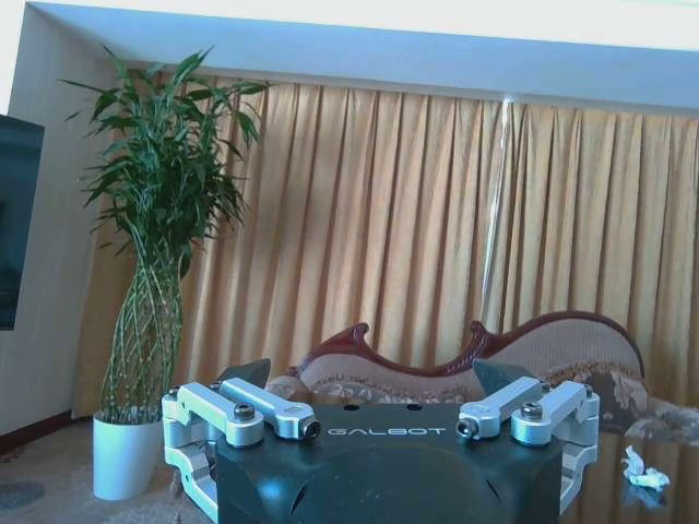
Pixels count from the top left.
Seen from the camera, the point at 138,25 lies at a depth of 7.1 ft.
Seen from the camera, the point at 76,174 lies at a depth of 8.3 ft.
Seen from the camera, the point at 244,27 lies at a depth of 6.8 ft.
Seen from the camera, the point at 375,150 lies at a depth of 9.0 ft.
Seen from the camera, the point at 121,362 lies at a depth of 6.5 ft.
